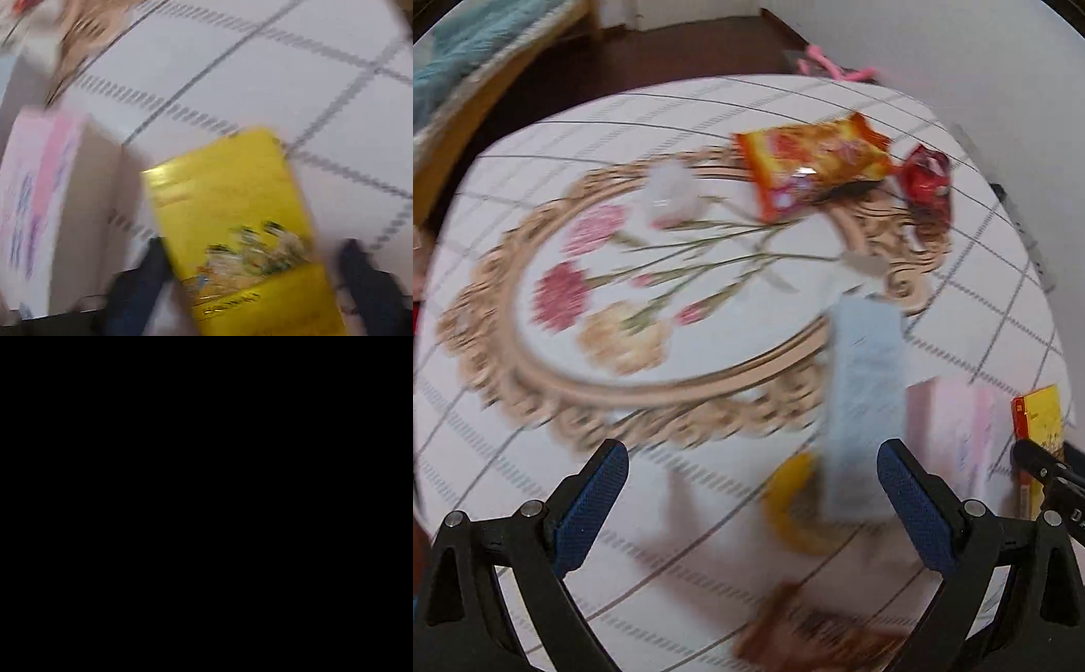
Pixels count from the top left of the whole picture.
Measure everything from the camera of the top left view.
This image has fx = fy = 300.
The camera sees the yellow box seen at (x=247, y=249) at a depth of 0.110 meters.
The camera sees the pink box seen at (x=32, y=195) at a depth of 0.112 meters.
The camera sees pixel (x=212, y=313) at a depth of 0.108 meters.
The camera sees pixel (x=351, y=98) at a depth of 0.128 meters.
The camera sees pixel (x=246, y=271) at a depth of 0.108 meters.
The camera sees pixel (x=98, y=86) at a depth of 0.155 meters.
